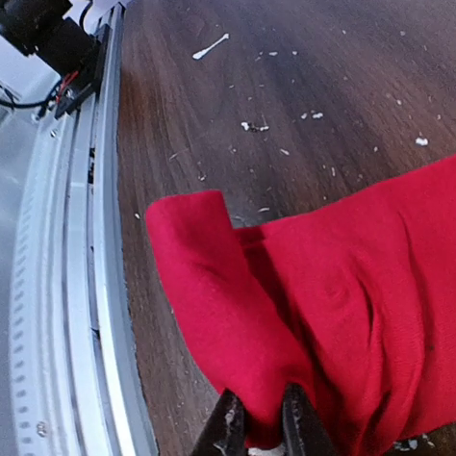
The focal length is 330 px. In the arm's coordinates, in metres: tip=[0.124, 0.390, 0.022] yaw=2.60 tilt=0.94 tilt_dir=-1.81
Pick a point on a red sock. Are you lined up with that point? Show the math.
Red sock: at (404, 299)
Going straight down, the gripper lands at: (263, 398)
Offset right in the picture: about 0.046 m
Offset up in the picture: about 0.026 m
Picture right, in the arm's axes = (cos(yaw), sin(yaw)) = (cos(2.60), sin(2.60)) = (-0.857, 0.516)
Picture up, in the arm's axes = (-sin(yaw), cos(yaw)) = (-0.516, -0.857)
Move = offset right * picture right + offset up * picture up = 0.046 * (-0.857, 0.516) + 0.026 * (-0.516, -0.857) = (-0.053, 0.001) m
Goal = tip + move = (0.124, 0.390) + (-0.053, 0.001) = (0.071, 0.391) m
Distance to move = sqrt((-0.053)^2 + 0.001^2) = 0.053 m
Lined up (within 0.02 m)? 0.053 >= 0.02, so no
